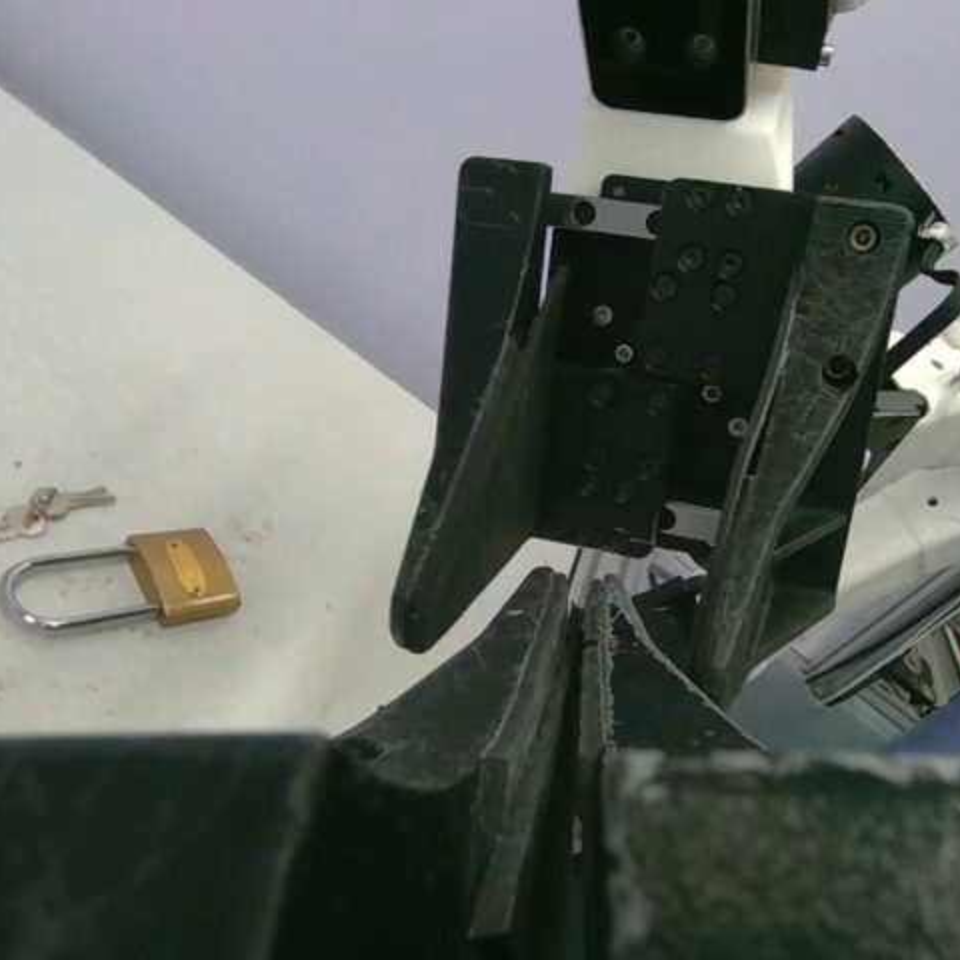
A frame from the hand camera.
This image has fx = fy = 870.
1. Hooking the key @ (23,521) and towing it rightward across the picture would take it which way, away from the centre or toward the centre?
toward the centre
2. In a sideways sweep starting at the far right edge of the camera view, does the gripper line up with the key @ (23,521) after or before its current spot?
after
